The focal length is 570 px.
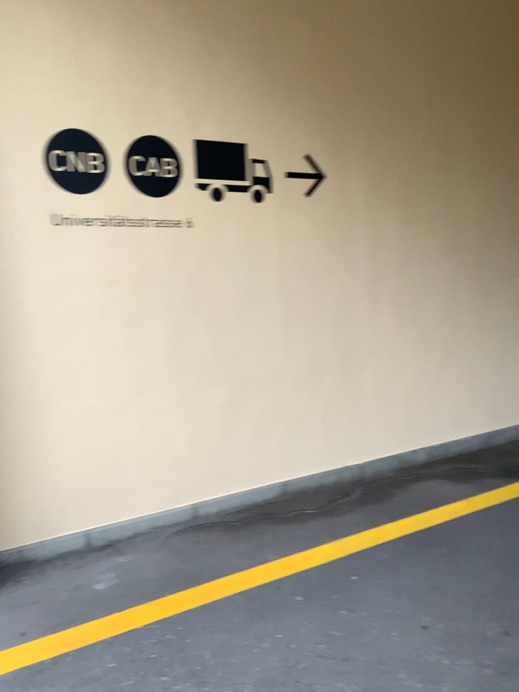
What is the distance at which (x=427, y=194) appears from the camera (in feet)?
13.3

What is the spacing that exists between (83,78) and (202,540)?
8.27 ft

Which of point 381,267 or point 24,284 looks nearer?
point 24,284

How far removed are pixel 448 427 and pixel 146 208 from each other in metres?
2.76

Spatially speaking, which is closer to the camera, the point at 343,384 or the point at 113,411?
the point at 113,411

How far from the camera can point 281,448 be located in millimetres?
3697

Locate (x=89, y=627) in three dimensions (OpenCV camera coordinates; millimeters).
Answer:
(-707, 1207, 2400)

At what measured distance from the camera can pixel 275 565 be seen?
2.85m

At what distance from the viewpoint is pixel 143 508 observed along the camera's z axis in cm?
331

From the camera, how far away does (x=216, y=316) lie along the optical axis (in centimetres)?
340

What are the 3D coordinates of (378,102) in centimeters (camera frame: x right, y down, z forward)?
(79, -155, 378)

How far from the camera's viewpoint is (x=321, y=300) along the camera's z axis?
147 inches

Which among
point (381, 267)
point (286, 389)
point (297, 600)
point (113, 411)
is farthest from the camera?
point (381, 267)

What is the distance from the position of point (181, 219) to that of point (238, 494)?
171cm

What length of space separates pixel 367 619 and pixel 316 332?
5.93 feet

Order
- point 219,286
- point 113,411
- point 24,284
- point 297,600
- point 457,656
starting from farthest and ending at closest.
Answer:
1. point 219,286
2. point 113,411
3. point 24,284
4. point 297,600
5. point 457,656

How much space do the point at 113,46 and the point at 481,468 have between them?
357 centimetres

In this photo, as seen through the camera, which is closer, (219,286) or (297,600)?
(297,600)

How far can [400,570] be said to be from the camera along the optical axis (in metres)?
2.78

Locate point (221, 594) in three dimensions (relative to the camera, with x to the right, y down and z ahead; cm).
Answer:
(-17, 117, 262)

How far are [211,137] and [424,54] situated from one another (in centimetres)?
173

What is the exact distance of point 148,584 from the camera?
2727 millimetres

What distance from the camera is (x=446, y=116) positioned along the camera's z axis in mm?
4047
